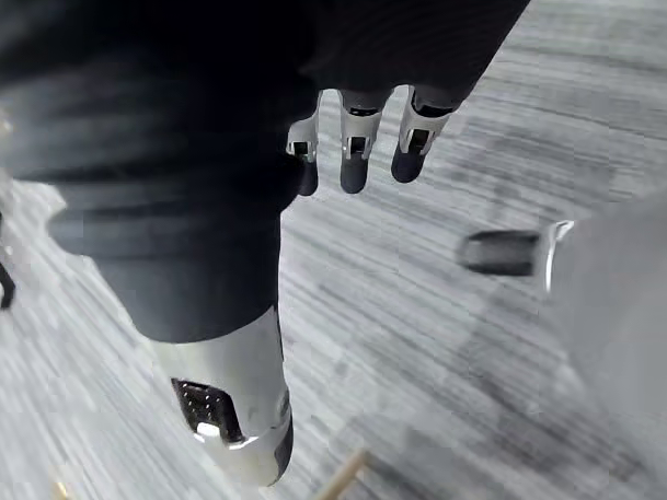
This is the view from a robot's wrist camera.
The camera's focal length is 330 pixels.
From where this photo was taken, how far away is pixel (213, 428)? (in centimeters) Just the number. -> 7.1
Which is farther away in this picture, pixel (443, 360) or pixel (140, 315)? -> pixel (443, 360)
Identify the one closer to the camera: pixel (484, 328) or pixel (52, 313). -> pixel (484, 328)
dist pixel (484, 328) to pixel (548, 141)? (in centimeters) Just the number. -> 30.1
